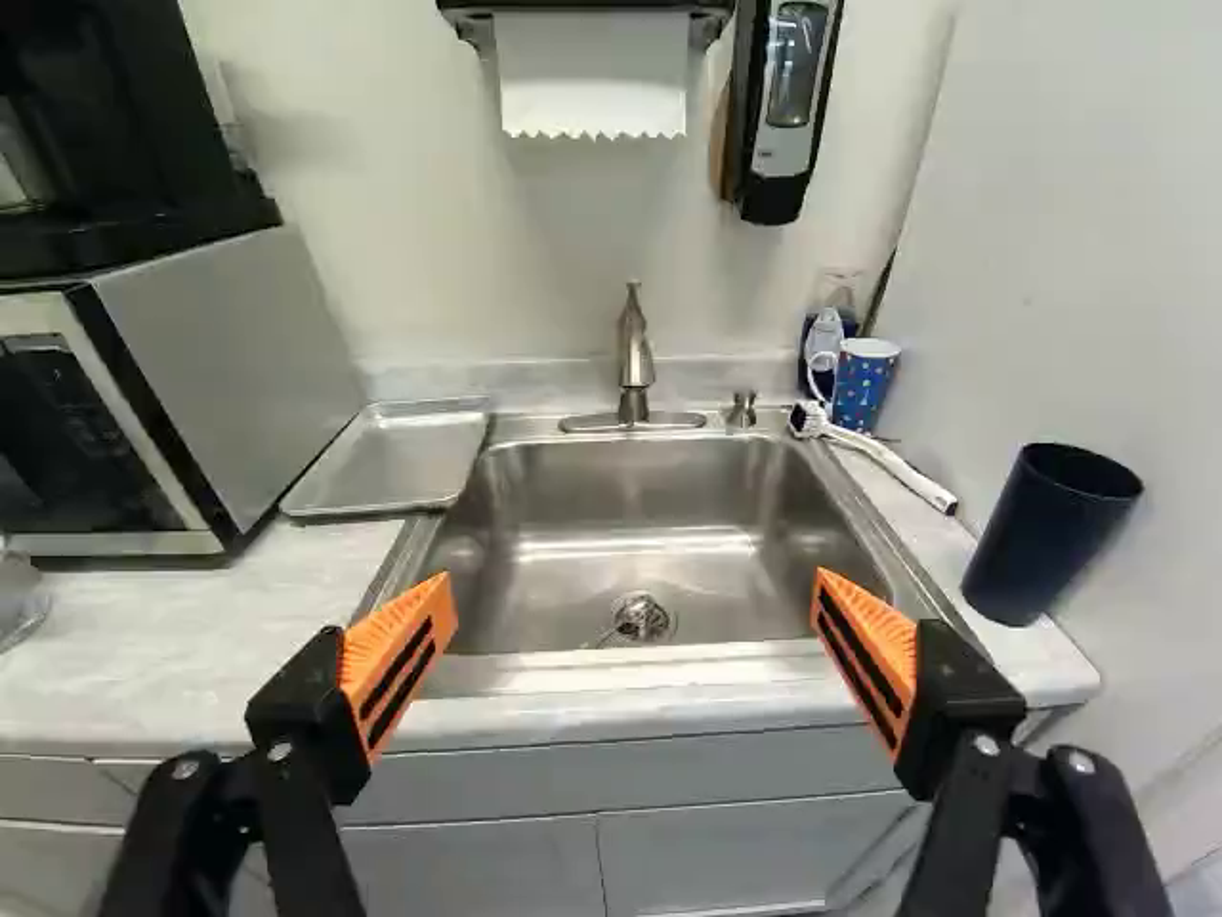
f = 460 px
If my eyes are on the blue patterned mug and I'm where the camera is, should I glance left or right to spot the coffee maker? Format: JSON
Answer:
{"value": "left"}
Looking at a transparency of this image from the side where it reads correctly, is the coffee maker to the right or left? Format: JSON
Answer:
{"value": "left"}
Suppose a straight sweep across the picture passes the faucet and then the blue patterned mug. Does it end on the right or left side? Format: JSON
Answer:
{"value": "right"}
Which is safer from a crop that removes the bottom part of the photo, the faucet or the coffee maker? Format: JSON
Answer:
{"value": "the coffee maker"}
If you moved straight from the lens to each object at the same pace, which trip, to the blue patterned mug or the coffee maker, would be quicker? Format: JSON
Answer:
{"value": "the coffee maker"}
